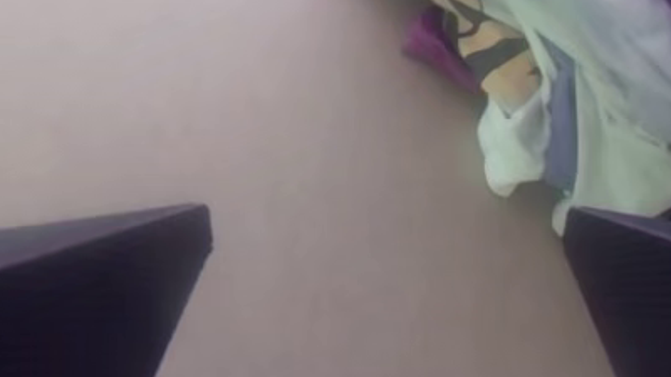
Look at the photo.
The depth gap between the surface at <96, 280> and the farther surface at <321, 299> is 20.9 cm.
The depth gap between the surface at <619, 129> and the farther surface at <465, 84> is 6.5 cm.
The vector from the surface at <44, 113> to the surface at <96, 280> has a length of 24.5 cm.
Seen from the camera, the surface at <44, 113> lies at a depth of 28.1 cm.
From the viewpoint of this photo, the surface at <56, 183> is 27.0 cm away.
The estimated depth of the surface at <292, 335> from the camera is 27.3 cm.
